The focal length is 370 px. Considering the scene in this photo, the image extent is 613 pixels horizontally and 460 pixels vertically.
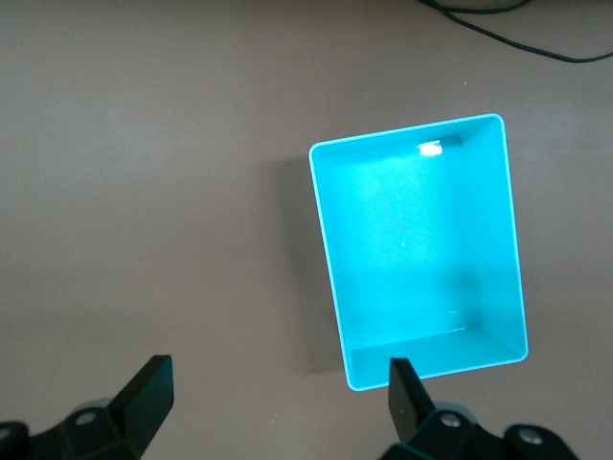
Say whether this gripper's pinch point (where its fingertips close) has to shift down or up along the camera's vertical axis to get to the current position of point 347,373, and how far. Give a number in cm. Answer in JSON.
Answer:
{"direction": "down", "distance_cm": 12.1}

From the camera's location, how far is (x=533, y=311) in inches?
22.71

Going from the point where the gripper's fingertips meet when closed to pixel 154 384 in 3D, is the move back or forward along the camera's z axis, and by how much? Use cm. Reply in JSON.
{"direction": "back", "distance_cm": 3.1}

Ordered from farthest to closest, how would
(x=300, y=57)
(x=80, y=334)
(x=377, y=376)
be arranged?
(x=80, y=334) → (x=300, y=57) → (x=377, y=376)

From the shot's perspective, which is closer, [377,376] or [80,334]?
[377,376]

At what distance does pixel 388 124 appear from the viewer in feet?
1.775

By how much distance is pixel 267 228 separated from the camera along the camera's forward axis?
0.553m

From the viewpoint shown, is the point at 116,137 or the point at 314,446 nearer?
the point at 116,137

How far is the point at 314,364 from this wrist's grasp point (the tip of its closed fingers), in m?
0.440

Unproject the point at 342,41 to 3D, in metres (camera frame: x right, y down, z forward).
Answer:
(0.048, -0.271, 0.527)

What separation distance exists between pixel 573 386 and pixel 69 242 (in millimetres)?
817

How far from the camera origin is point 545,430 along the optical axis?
9.7cm

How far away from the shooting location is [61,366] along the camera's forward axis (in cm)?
56.6

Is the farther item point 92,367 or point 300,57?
point 92,367

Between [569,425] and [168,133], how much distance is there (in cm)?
77.9

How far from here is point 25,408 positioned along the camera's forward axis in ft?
1.875

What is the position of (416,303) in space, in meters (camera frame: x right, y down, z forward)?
(0.165, 0.110, 0.568)

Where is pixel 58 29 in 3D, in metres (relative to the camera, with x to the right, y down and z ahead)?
(-0.350, -0.283, 0.515)

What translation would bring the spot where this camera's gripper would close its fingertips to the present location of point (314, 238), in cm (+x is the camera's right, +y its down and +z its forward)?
(2.0, -5.0, 39.2)

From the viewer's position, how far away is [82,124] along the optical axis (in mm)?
529

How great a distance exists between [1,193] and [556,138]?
0.824 m

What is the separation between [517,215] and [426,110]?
0.692ft

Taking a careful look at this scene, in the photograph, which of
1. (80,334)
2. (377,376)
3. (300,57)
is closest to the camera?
(377,376)

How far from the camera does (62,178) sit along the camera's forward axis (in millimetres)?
537

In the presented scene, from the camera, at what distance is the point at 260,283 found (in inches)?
22.10

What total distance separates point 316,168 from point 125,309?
0.357 metres

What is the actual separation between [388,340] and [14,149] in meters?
0.620
